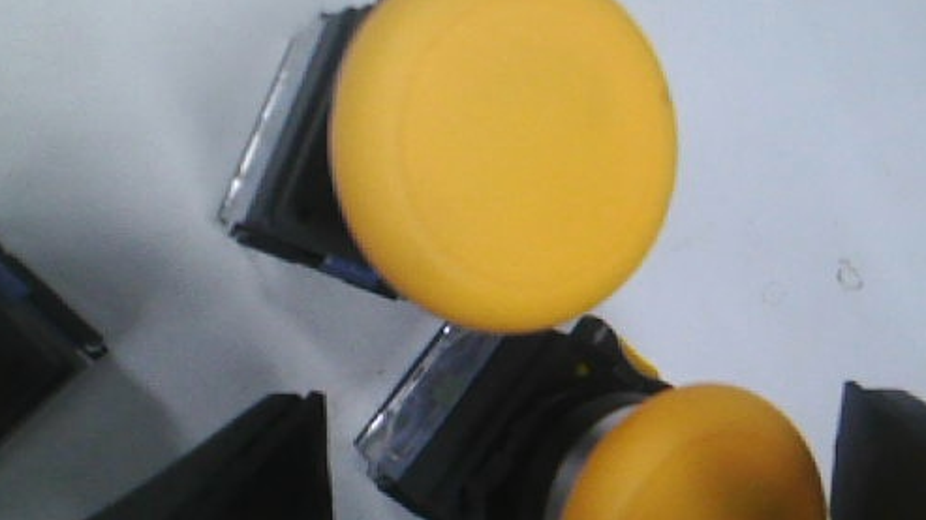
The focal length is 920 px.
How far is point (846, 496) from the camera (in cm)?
11.7
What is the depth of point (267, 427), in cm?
10.4
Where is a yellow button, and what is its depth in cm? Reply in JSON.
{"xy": [504, 113], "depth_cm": 9.2}
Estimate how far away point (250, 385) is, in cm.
15.4
